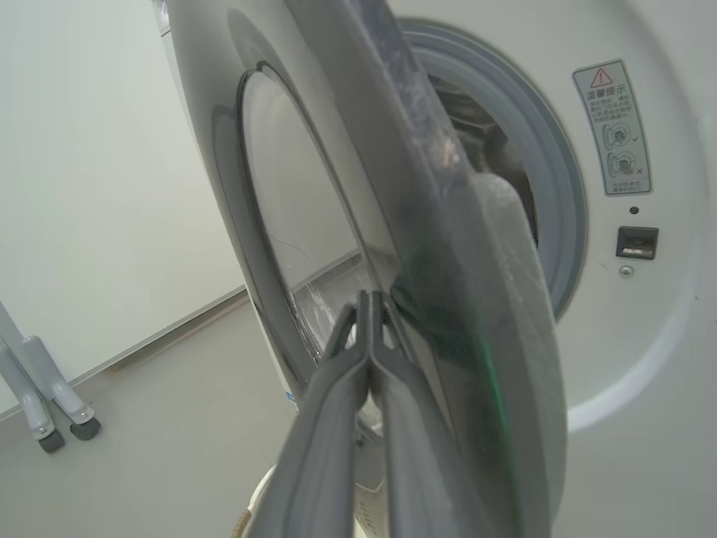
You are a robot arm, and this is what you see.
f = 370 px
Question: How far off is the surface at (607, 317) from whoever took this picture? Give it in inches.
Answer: Estimated at 10.1 inches.

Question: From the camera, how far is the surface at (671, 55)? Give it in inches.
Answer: Roughly 6.6 inches from the viewpoint.

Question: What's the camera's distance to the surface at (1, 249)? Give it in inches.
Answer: I'd say 33.1 inches.

